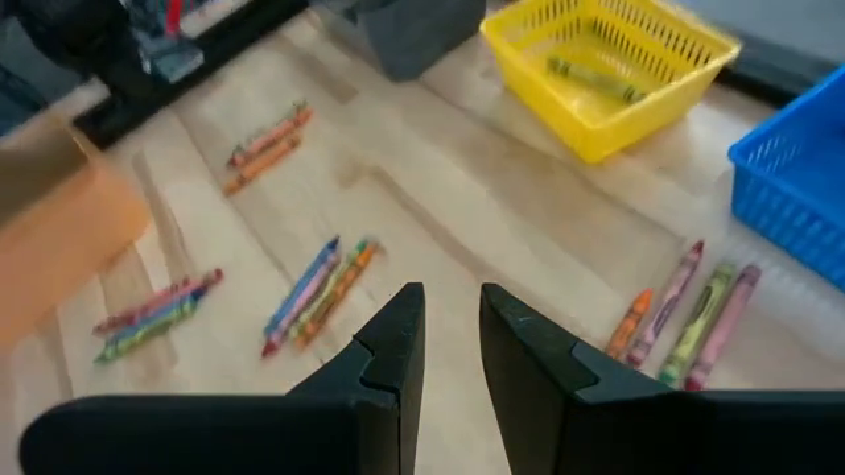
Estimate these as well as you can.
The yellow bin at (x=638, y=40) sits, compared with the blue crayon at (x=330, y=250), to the right in the photo.
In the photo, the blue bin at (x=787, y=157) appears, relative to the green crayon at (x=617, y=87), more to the right.
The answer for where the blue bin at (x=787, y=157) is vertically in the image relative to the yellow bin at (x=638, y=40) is down.
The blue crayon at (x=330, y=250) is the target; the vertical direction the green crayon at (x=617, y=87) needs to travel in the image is down.
